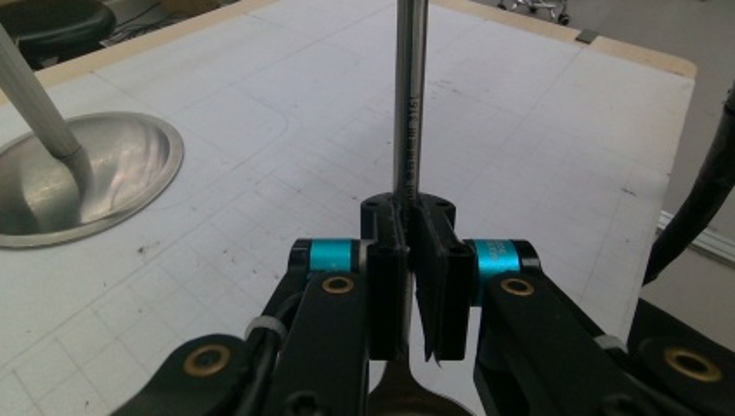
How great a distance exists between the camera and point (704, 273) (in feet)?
3.240

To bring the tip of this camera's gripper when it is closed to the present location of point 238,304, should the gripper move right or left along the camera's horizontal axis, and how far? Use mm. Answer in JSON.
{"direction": "left", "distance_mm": 83}

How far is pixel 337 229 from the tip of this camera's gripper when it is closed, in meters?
0.143

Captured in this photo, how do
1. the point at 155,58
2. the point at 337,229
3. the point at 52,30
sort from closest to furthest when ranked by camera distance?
the point at 337,229 < the point at 155,58 < the point at 52,30

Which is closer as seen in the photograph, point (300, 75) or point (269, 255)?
point (269, 255)

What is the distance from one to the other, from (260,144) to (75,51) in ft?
3.180

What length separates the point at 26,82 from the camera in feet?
0.755

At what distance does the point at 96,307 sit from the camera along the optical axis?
0.211 meters

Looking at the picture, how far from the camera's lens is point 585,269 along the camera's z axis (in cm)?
23.7

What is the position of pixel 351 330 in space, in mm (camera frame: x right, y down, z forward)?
(-3, 19, 58)

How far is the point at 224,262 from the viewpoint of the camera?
0.233 meters

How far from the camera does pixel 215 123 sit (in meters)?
0.331

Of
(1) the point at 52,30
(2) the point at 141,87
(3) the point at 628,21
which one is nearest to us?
(2) the point at 141,87

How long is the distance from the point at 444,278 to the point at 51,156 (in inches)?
12.96

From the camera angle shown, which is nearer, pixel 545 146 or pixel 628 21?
pixel 545 146

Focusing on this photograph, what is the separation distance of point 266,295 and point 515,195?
0.190 metres

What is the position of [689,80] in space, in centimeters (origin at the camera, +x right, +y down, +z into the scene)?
(35.4, -14.1, 41.2)

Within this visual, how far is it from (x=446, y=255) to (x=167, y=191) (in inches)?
10.10

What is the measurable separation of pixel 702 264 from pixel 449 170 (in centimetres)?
111.7

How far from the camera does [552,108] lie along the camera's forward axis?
364 millimetres

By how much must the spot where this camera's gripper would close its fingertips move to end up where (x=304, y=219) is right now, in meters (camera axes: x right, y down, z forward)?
(-0.053, 0.000, 0.145)

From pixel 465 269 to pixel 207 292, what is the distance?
18.7 cm

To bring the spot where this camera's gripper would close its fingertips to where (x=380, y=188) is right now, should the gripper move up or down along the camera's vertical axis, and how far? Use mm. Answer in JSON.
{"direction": "up", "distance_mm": 22}

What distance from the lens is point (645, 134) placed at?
0.339 m

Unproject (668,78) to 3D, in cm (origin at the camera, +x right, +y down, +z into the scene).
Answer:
(33.2, -14.3, 41.2)

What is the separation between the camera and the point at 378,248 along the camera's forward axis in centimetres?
7.8

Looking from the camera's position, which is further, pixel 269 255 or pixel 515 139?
pixel 515 139
